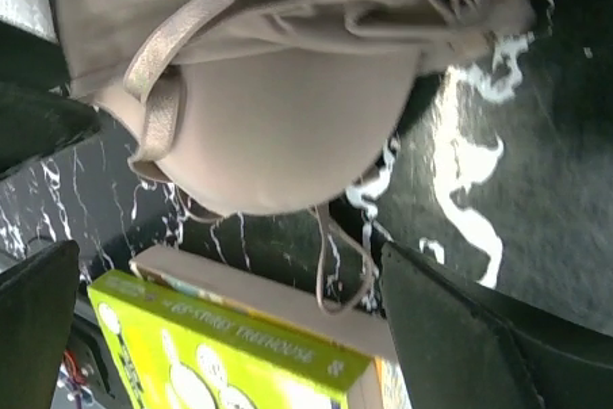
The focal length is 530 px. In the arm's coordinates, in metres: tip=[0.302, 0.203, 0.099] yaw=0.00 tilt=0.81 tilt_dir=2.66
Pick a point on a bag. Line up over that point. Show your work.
Bag: at (256, 29)
Spot straight below the gripper: (334, 180)
Error right in the picture ≈ -0.019 m
Error up in the picture ≈ 0.052 m
Picture right, in the arm's axes = (cos(yaw), sin(yaw)) = (cos(0.00), sin(0.00)) = (1.000, 0.000)
Picture up, in the arm's axes = (-sin(yaw), cos(yaw)) = (0.000, 1.000)
Move = error right · picture right + error up · picture up = -0.019 · (1.000, 0.000) + 0.052 · (0.000, 1.000) = (-0.019, 0.052) m
Goal = tip + move = (0.302, 0.203) + (-0.019, 0.052) = (0.283, 0.255) m
Distance to move = √((-0.019)² + 0.052²) = 0.055 m
Already lined up (within 0.02 m)? 0.055 ≥ 0.02, so no
